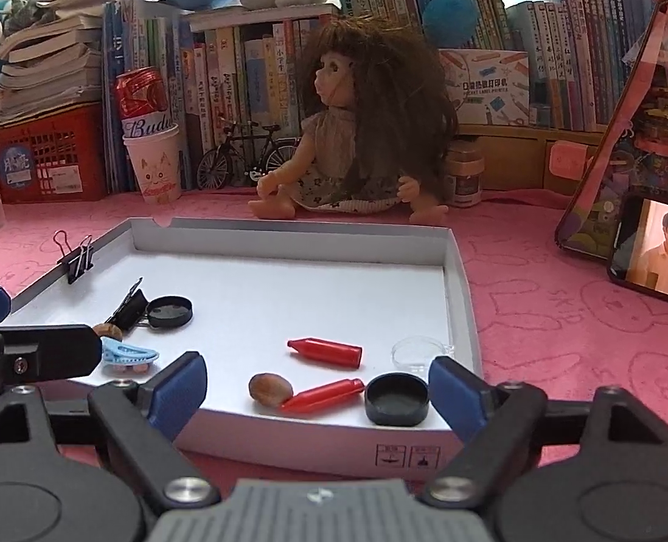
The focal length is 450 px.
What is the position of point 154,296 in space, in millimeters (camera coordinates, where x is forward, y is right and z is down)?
(333, -139, 20)

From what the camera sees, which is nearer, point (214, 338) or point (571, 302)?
point (214, 338)

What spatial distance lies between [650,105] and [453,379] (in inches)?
13.33

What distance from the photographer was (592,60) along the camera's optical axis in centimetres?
48.3

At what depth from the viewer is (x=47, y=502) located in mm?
47

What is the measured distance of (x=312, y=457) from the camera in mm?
183

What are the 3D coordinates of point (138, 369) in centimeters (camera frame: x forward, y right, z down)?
(25.1, -11.7, 6.0)

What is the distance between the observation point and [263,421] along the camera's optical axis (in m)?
0.177

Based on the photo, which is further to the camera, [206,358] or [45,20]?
[45,20]

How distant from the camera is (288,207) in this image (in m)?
0.492

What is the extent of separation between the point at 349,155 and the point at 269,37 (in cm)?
22.8

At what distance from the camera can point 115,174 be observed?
62.3 cm

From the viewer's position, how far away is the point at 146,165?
54.2cm

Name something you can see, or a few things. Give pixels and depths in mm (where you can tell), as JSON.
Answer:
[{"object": "blue hair clip", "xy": [130, 355], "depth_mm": 246}, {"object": "shallow white tray", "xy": [462, 284], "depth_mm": 285}, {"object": "black round lid", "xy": [170, 312], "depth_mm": 298}, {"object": "clear lid", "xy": [416, 352]}, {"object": "black binder clip", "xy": [130, 308], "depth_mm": 294}, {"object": "pink triangular box", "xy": [662, 126], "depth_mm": 299}]

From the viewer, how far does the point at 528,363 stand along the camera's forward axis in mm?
255

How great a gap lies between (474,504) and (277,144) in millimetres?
582

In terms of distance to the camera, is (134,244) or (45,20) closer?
(134,244)

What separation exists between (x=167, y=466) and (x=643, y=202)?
38.9cm
